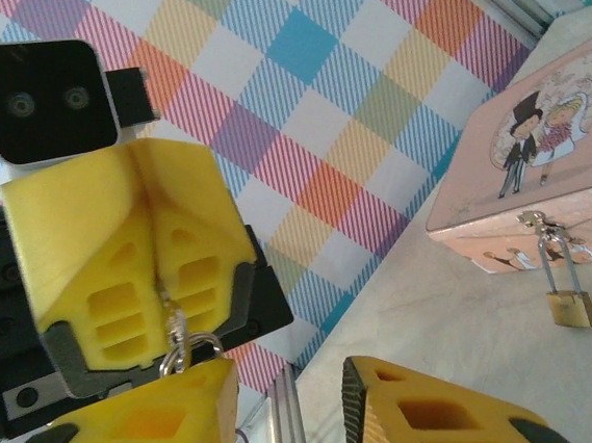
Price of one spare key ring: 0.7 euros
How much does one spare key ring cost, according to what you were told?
0.7 euros
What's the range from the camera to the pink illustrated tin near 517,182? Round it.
about 34 cm
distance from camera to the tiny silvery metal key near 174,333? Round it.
about 10 cm
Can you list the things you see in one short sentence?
I see yellow gripper fingers, a metal ring, a pink illustrated box with a brass padlock, and a colourful checked cloth.
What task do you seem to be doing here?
Unlocking a padlocked box
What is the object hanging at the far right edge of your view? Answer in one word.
Padlock
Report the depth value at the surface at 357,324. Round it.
about 62 cm
